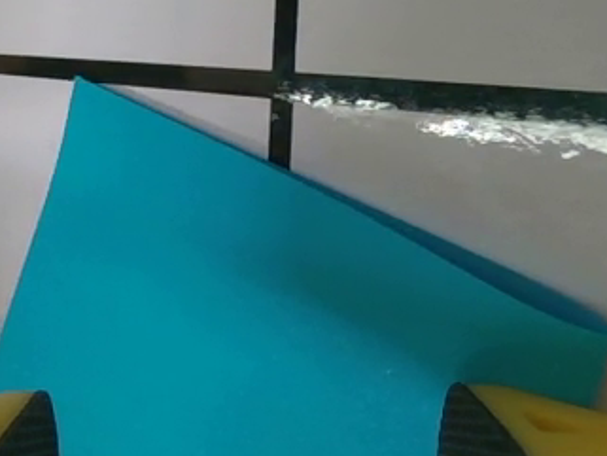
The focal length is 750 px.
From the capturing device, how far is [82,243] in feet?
0.436

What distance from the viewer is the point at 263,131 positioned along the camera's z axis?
0.357ft

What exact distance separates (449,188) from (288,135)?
0.025 metres

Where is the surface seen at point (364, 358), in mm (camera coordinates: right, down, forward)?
(8, 17, 104)

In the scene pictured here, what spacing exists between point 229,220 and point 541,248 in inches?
1.77

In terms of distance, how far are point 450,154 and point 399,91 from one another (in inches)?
0.41

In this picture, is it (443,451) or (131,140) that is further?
(131,140)

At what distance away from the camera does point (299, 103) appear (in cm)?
10.5

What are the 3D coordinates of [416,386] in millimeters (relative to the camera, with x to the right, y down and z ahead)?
(14, 20, 100)

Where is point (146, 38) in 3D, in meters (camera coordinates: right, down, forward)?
(-0.026, -0.031, 0.118)

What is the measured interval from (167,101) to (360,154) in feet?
0.117

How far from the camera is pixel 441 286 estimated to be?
0.316 ft

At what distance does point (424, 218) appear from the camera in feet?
0.320

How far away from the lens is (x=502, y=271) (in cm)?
9.3

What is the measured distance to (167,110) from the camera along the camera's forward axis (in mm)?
119

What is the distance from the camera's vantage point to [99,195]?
0.422ft

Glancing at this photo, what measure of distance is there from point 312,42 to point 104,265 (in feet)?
0.184

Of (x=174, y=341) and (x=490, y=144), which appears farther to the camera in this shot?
(x=174, y=341)

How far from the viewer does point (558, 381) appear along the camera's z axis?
0.091 m

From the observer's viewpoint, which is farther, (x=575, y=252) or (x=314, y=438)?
(x=314, y=438)
